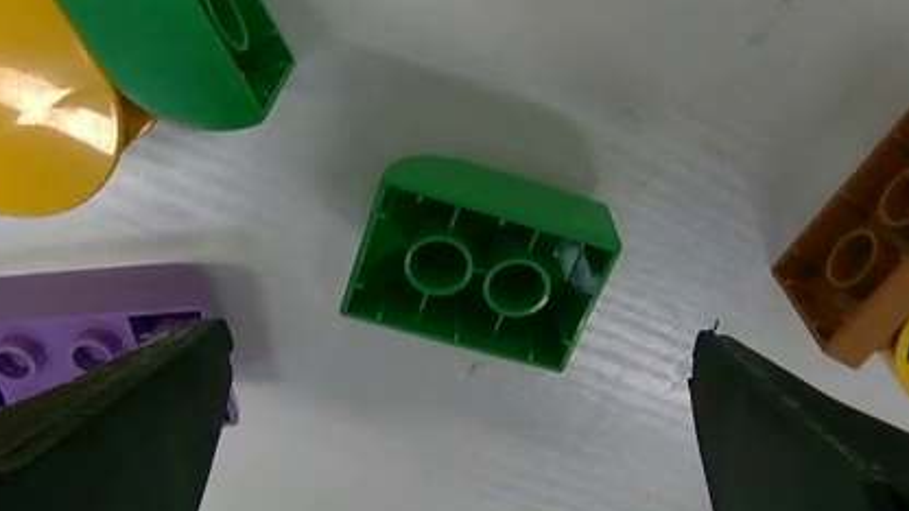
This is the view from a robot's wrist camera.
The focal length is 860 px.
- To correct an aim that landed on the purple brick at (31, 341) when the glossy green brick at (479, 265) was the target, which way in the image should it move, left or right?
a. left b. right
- b.
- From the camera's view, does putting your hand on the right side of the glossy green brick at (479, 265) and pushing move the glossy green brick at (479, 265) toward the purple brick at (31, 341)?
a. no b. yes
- b.
